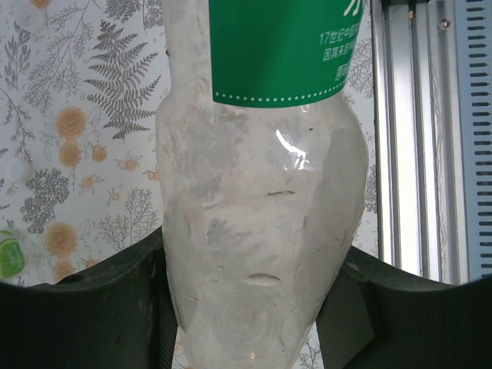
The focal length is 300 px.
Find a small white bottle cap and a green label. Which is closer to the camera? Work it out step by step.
Small white bottle cap: pixel (16, 169), depth ≈ 37.1 cm
Green label: pixel (282, 53), depth ≈ 5.1 cm
Comparison: 5.1 < 37.1
Closer to the camera: green label
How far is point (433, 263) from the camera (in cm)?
32.8
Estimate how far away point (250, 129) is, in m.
0.059
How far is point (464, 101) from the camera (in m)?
0.335
